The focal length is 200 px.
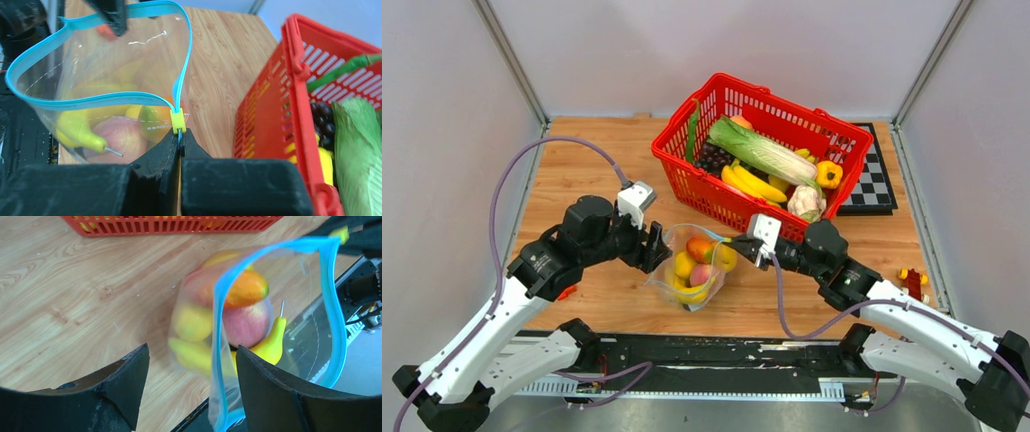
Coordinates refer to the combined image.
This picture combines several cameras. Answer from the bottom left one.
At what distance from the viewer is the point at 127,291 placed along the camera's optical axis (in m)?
0.364

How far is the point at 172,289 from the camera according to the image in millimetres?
382

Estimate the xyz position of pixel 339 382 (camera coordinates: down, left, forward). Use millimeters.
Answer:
(128, -330, 437)

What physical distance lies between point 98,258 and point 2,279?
0.506 ft

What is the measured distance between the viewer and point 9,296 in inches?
12.70

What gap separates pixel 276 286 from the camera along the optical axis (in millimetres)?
432

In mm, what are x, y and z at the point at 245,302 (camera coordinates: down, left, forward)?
(-25, -54, 206)

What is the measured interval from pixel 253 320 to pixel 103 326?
0.260 metres

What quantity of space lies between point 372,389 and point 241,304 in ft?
1.552

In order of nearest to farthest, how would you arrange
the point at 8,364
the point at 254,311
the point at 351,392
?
the point at 254,311, the point at 8,364, the point at 351,392

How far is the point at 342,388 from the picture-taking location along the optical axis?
1.435ft

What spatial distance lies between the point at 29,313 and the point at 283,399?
406 millimetres

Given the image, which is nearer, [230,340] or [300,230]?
[230,340]

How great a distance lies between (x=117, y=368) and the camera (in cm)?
9.5

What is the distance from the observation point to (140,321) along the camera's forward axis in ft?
1.192

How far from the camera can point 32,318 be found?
0.326 m

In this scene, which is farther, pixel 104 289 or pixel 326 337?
pixel 326 337
